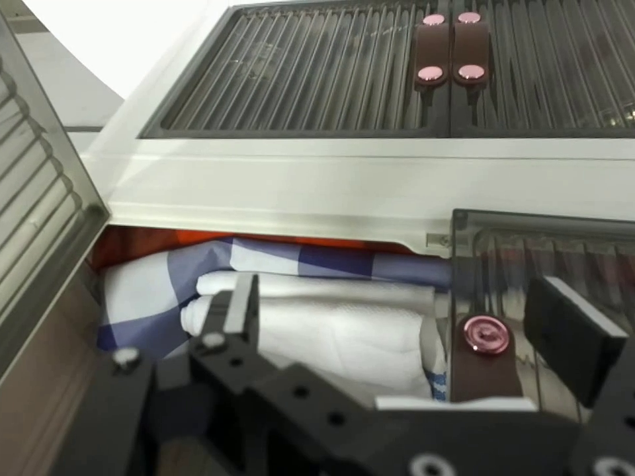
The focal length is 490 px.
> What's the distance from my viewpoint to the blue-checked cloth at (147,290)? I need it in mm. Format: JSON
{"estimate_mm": 289}
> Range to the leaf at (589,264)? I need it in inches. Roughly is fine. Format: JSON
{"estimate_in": 8}
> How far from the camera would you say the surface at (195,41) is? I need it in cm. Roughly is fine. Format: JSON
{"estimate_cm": 40}
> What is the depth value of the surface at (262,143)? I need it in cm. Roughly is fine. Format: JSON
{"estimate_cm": 28}
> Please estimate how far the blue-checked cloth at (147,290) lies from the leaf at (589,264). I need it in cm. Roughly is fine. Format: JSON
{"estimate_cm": 23}
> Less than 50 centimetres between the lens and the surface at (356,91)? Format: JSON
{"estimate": true}
